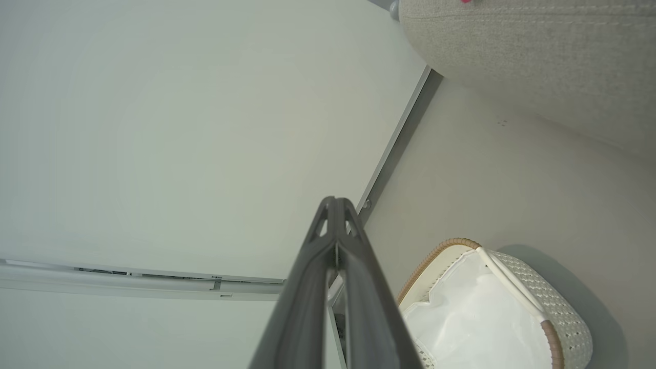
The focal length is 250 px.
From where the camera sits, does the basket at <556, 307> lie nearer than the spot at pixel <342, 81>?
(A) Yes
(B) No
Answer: A
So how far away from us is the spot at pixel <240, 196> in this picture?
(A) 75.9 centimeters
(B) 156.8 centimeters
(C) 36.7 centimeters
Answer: A
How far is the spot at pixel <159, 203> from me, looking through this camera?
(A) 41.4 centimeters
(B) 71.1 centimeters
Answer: B
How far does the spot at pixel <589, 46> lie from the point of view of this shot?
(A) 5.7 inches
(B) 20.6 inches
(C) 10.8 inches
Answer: A
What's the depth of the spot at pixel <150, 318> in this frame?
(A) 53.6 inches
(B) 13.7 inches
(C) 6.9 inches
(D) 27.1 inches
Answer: D
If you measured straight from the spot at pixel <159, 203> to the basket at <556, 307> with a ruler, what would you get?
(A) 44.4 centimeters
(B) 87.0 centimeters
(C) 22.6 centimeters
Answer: B
